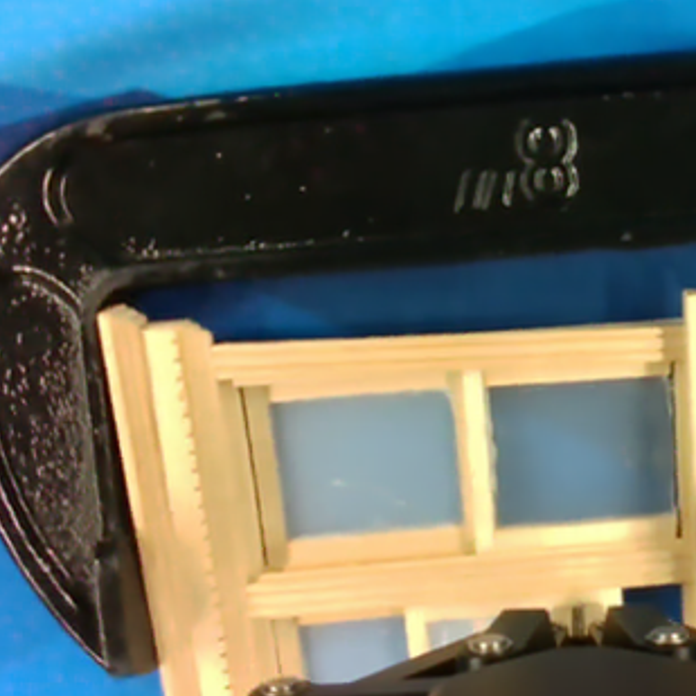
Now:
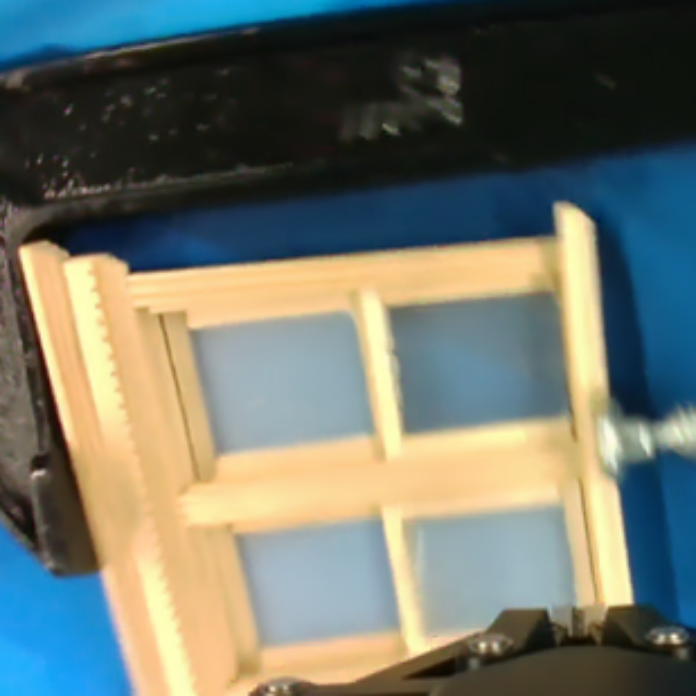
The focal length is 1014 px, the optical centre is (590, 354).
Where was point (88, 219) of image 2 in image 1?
[172, 283]
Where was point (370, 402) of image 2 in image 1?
[462, 489]
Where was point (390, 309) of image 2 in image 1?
[491, 392]
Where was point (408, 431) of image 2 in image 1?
[502, 522]
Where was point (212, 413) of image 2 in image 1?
[288, 494]
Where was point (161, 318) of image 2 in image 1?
[242, 392]
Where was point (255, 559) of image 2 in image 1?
[319, 653]
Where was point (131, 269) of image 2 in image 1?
[216, 338]
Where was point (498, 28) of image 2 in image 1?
[629, 98]
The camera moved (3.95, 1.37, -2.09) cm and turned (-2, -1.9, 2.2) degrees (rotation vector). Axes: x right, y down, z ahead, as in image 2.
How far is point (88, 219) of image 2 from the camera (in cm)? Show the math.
Same point in image 1: (172, 283)
Lens distortion: small
Corrected for the turn = (172, 283) rotated by (2, 1.9, -2.2) degrees = (207, 264)
Parallax in x = 207 - 88 = 119 px
Pixels from centre = 207 - 590 = -383 px
Depth = (focal length * move right - pixels from centre * move ahead) / parallax = (1014 * 3.95 - (-383) * (-2.09)) / 119 = (4005.3 - 800.47) / 119 = 3204.83 / 119 = 26.9 cm
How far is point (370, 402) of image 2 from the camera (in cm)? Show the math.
Same point in image 1: (462, 489)
Lens distortion: small
Corrected for the turn = (462, 489) rotated by (2, 1.9, -2.2) degrees = (501, 457)
Parallax in x = 501 - 370 = 131 px
Pixels from centre = 501 - 590 = -89 px
Depth = (focal length * move right - pixels from centre * move ahead) / parallax = (1014 * 3.95 - (-89) * (-2.09)) / 131 = (4005.3 - 186.01) / 131 = 3819.29 / 131 = 29.2 cm
